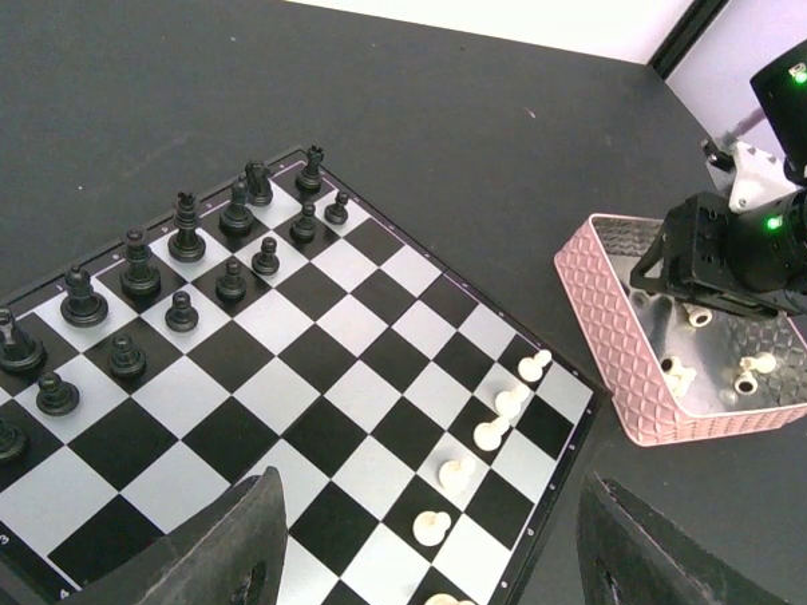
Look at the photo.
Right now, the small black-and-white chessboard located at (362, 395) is 19.3 cm from the gripper tips.
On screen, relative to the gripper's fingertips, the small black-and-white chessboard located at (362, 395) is higher.
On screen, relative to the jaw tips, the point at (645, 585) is lower.
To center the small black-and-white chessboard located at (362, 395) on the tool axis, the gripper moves 4.0 cm to the left and 8.6 cm down.
